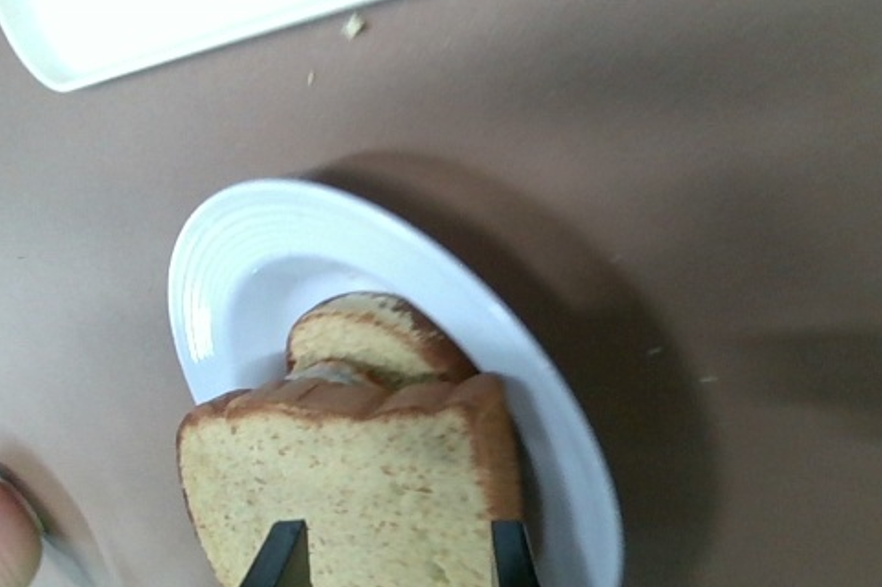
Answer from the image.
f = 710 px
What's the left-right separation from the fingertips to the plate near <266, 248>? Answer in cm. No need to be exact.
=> left by 5
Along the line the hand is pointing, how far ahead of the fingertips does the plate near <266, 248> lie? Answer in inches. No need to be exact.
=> 4
